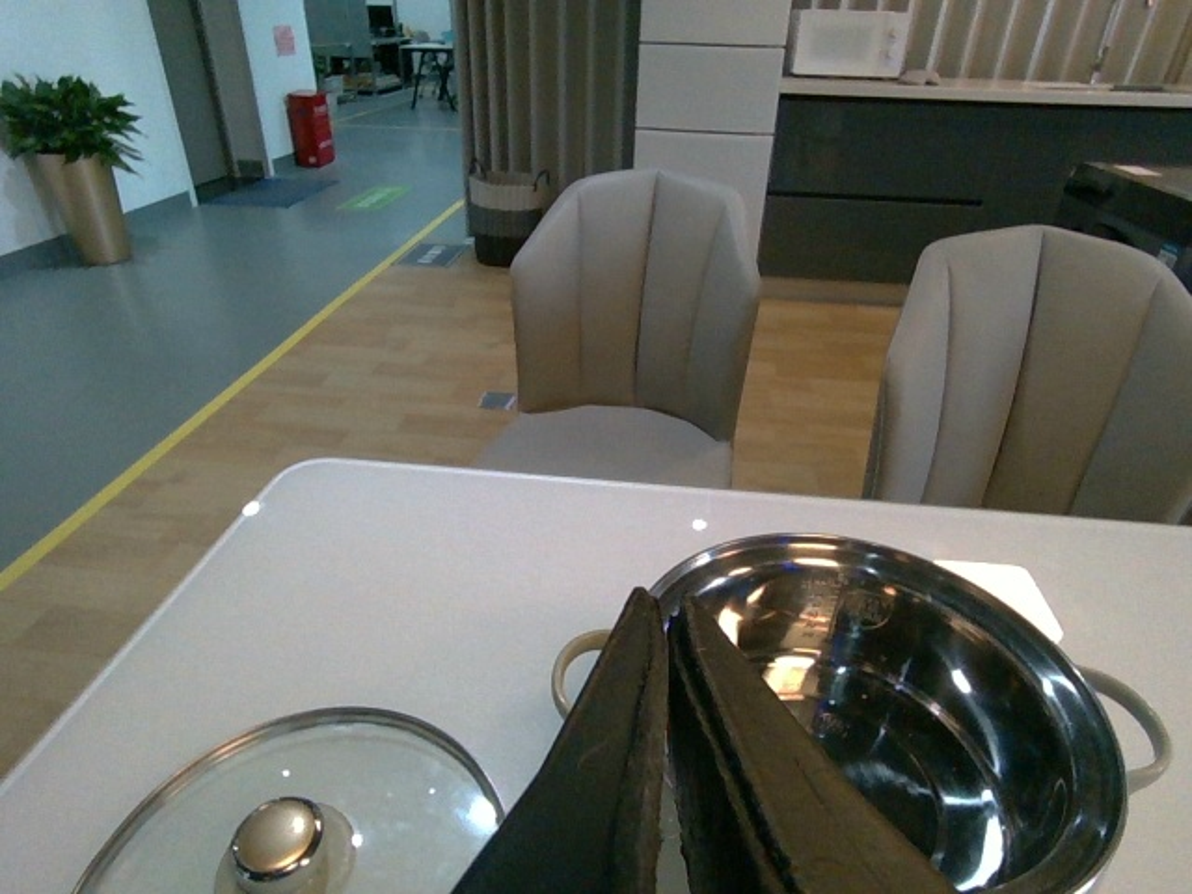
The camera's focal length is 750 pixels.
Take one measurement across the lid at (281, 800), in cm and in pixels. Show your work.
Real size ~ 22.0 cm
Endpoints: (142, 800), (498, 800)
Size in pixels = 498 - 142 = 356 px
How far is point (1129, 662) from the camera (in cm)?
57.6
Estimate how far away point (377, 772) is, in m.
0.483
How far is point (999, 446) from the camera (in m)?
1.082
